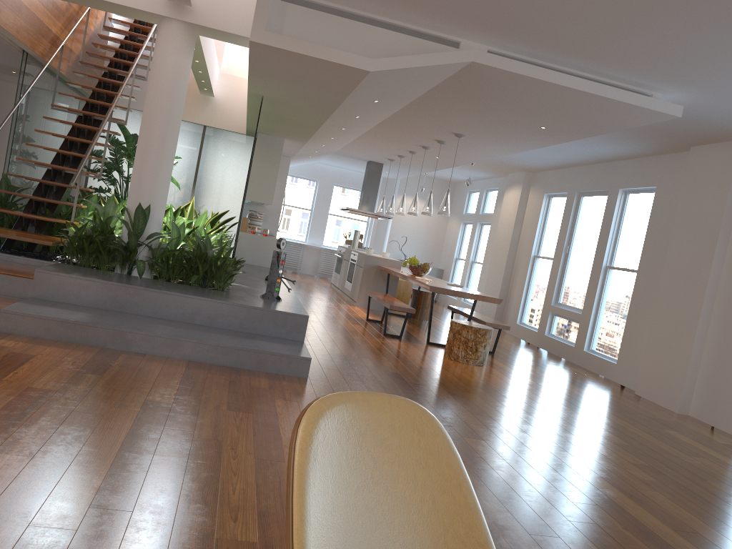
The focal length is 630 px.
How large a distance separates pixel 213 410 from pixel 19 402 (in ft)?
3.07

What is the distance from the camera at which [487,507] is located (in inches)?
112

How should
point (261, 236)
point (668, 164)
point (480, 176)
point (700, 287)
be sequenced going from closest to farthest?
point (700, 287), point (668, 164), point (261, 236), point (480, 176)

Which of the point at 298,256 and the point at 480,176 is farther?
the point at 298,256

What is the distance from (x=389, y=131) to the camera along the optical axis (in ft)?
27.5

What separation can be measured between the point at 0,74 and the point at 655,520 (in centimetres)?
970

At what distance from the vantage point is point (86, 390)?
11.0ft

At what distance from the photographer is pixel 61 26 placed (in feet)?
23.2

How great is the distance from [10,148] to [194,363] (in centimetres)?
396

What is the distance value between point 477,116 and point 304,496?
5794 mm

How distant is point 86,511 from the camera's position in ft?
6.99

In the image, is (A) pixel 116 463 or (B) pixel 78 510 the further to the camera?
(A) pixel 116 463

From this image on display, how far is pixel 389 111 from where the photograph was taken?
699 centimetres

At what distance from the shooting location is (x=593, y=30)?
4148 mm

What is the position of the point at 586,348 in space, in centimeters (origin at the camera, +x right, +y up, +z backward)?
(286, -96, -822)

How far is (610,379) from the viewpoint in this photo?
7.55m

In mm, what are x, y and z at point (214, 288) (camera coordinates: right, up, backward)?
(-1424, -131, -5972)

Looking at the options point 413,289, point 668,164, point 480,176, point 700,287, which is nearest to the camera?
point 700,287

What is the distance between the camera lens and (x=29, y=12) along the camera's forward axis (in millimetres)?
6126

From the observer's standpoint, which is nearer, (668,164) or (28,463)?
(28,463)

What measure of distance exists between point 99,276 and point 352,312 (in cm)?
458

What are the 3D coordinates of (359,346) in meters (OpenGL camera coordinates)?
(-0.07, -0.72, -6.39)

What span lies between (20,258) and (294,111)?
121 inches
